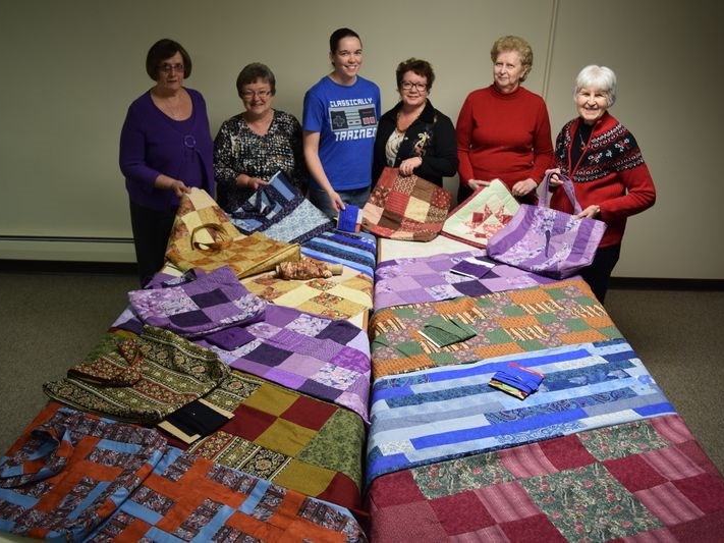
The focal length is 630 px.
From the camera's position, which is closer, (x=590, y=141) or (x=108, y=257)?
(x=590, y=141)

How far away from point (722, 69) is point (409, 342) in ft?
9.41

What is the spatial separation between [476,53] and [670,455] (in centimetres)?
264

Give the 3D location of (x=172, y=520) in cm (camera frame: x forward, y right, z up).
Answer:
(134, -40, -53)

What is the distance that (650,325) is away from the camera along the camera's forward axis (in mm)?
3667

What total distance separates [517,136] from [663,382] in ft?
4.68

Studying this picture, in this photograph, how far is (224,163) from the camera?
2941mm

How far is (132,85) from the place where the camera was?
3694mm

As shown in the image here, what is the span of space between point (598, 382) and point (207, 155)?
1909 millimetres

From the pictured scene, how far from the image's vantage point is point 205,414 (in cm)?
164

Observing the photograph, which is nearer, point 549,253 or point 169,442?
point 169,442

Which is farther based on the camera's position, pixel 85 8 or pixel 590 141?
pixel 85 8

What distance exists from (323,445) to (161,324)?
2.47ft

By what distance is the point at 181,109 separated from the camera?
276 centimetres

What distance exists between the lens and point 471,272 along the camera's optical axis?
2.57 metres

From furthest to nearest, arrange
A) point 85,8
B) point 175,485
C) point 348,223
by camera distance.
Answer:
point 85,8, point 348,223, point 175,485

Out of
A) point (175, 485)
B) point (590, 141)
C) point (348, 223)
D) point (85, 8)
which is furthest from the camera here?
point (85, 8)

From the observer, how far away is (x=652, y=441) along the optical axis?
1.60m

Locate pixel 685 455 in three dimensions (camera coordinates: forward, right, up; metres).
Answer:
(1.55, 0.80, -0.45)

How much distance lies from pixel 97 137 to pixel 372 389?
2.82 m

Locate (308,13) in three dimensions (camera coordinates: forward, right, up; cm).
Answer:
(353, -30, 145)

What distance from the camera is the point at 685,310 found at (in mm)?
3860

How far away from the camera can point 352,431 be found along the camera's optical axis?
162 cm
